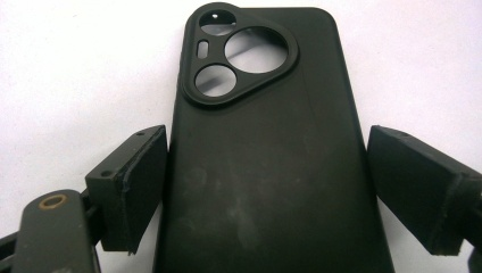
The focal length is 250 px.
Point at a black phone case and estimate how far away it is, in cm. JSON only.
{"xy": [272, 208], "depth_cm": 7.7}
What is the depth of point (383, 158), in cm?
8.0
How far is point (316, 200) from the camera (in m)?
0.078
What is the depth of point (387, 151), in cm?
7.8
